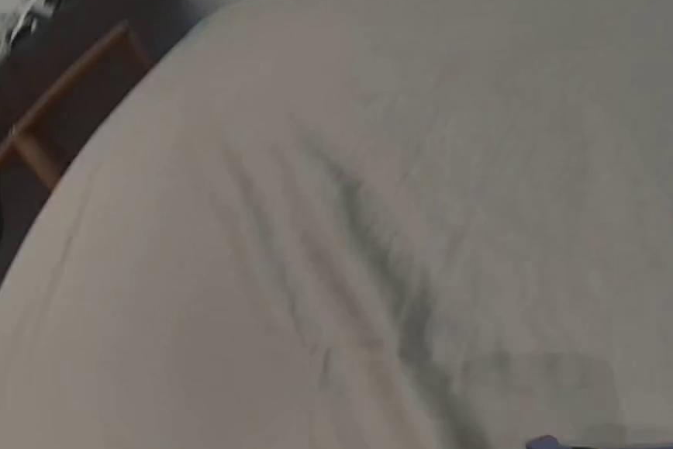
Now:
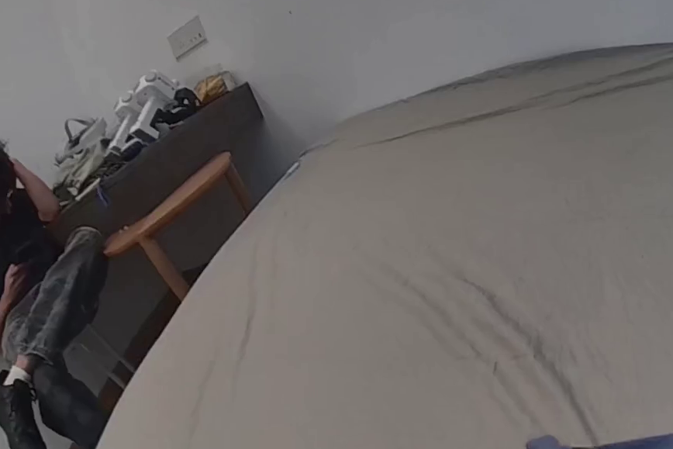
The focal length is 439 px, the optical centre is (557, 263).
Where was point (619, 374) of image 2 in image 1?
[629, 411]
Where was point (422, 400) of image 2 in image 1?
[199, 410]
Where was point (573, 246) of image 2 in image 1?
[535, 85]
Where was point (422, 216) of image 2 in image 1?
[304, 55]
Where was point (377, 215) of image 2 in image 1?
[250, 62]
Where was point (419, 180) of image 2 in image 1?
[321, 12]
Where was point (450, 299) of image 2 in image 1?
[290, 186]
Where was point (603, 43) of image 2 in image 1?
out of view
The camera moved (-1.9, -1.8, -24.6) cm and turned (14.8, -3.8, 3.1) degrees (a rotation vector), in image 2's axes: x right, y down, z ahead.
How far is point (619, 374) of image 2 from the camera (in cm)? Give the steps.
Match in image 1: (629, 411)
Lens distortion: too large to triangulate
Depth ≈ 35.9 cm
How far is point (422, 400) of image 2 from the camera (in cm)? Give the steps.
Match in image 1: (199, 410)
Lens distortion: too large to triangulate
Depth ≈ 37.6 cm
